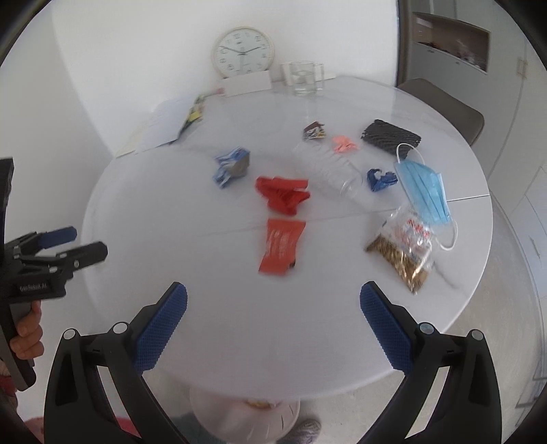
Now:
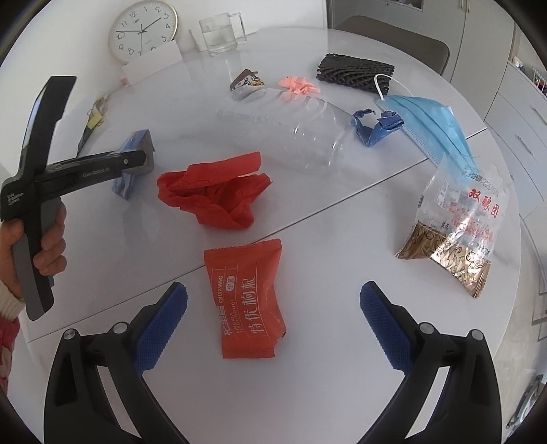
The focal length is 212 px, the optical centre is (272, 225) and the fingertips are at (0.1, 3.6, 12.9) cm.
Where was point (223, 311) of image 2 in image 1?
[269, 244]
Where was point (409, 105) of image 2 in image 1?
[412, 169]
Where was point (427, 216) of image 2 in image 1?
[384, 230]
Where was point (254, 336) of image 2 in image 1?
[279, 258]
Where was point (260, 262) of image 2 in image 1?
[293, 228]
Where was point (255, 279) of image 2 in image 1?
[288, 235]
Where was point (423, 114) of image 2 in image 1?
[417, 176]
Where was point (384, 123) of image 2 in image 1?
[383, 179]
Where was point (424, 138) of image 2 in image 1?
[413, 192]
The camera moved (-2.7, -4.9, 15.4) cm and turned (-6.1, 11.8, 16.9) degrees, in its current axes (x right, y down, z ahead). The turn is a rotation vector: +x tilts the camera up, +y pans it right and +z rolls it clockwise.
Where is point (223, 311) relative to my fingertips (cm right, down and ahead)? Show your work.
Match in image 1: (269, 244)
Lens distortion: small
Corrected for the turn = (269, 244) rotated by (6.1, -11.8, -16.9) degrees = (228, 228)
Parallax in y = 228 − 311 = -83 px
Pixels from centre = 228 − 225 = 3 px
Depth = (focal length × move down − pixels from centre × move ahead) / parallax = (212 × (-4.9) − 3 × 15.4) / (-83) = (-1038.8 − 46.2) / (-83) = -1085 / (-83) = 13.1 cm
Right of the camera ≈ -3.3 cm
Down from the camera ≈ 5.8 cm
Offset = (right, down, depth) − fingertips = (-3.3, 5.8, 13.1) − (0.1, 3.6, 12.9) = (-3.4, 2.2, 0.2) cm
Is that point where the fingertips would close? no
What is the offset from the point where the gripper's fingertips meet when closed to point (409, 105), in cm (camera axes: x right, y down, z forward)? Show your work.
Match in image 1: (412, 169)
Lens distortion: too large to triangulate
Depth by eye ≈ 18.8 cm
Right of the camera ≈ 16.9 cm
Down from the camera ≈ -14.8 cm
Offset = (right, down, depth) − fingertips = (16.9, -14.8, 18.8) − (0.1, 3.6, 12.9) = (16.8, -18.4, 5.9) cm
Is that point where the fingertips would close? no
